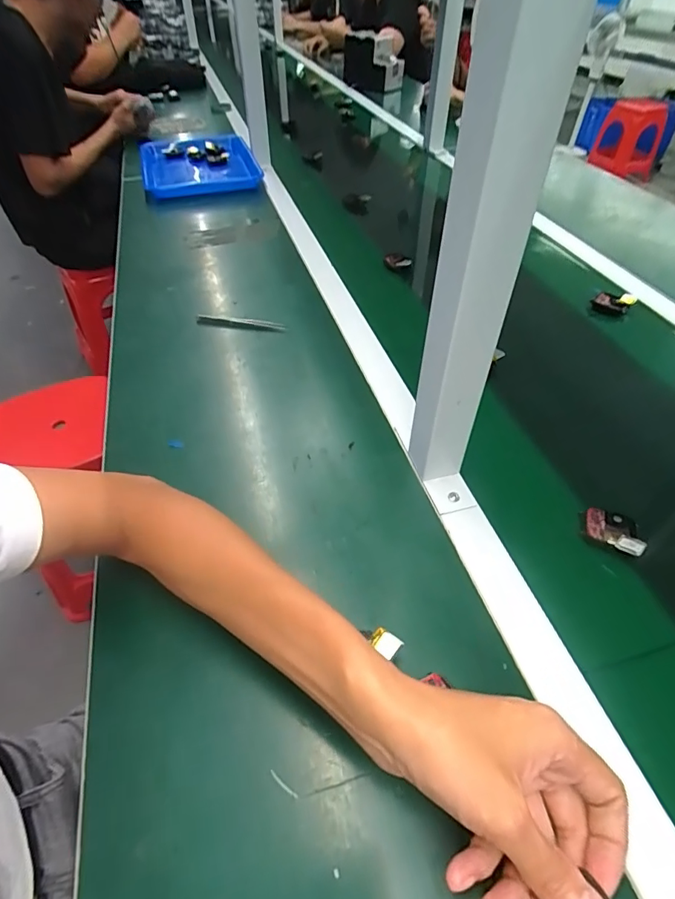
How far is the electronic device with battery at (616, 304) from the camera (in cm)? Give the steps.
Endpoints: (590, 302), (635, 304)
Actual size ≈ 6.6 cm
Apparent size = sqrt((635 - 590)^2 + (304 - 302)^2) = 45 px
Focal length ≈ 470 px
Depth = focal length * actual size / apparent size = 470 * 6.6 / 45 = 68.9 cm
